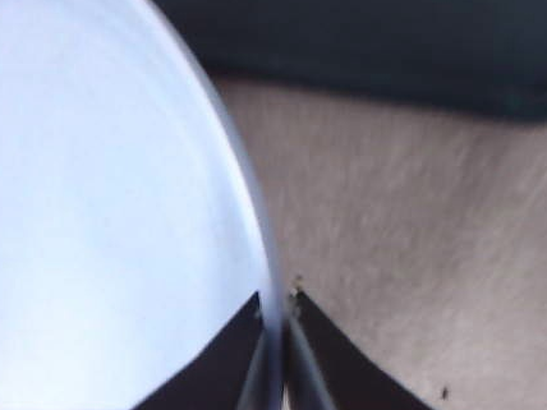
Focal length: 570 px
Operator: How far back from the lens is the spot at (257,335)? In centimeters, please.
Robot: 10.6
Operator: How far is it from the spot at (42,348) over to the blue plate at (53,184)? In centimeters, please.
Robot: 5.8
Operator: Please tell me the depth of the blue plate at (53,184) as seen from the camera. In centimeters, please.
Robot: 17.4
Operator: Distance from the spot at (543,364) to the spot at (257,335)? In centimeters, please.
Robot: 18.3
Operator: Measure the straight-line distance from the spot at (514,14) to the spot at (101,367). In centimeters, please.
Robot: 22.3
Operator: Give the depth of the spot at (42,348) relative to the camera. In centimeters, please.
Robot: 19.3
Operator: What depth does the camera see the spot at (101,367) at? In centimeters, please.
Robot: 18.2
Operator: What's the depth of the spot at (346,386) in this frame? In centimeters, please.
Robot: 8.8
